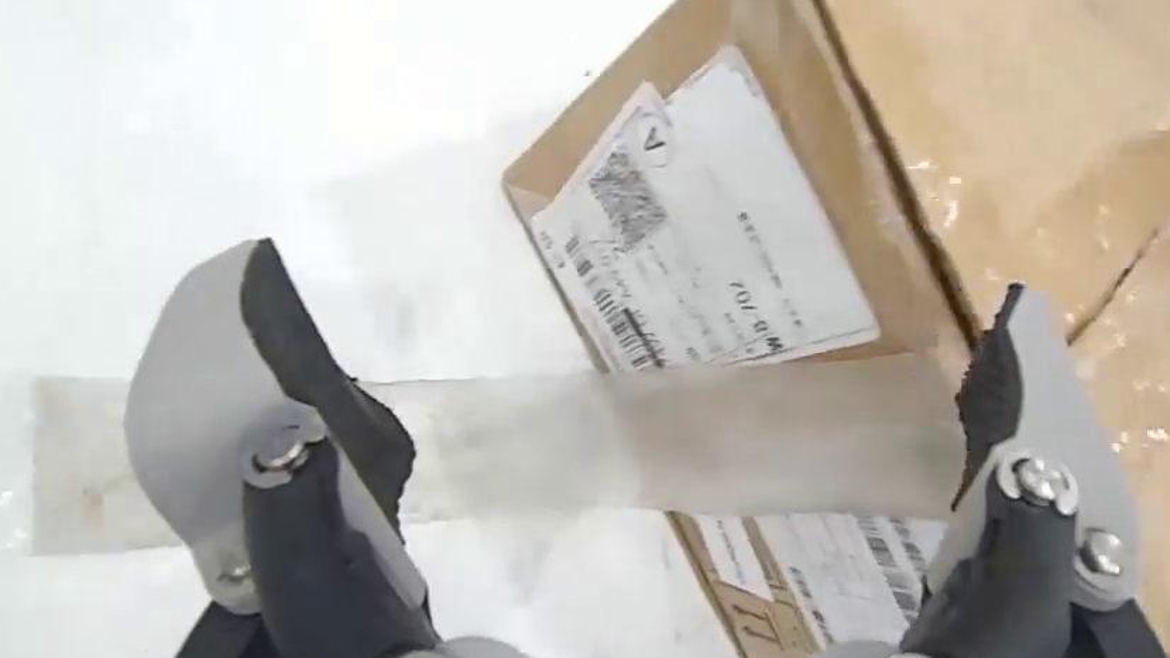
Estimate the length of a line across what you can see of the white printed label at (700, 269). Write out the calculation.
Real span ≈ 8.2 cm
Edges: (621, 111), (748, 365)
Apparent span = √((748 - 621)² + (365 - 111)²) = 284 px
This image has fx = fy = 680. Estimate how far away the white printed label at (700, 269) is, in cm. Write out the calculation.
Distance from the camera = focal length × real span / apparent span = 680 × 8.2 / 284 = 19.6 cm
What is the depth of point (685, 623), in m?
0.263
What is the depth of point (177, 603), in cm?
18.2
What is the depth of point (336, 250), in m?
0.227
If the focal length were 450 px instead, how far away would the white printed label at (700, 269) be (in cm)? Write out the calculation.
Distance from the camera = focal length × real span / apparent span = 450 × 8.2 / 284 = 13.0 cm
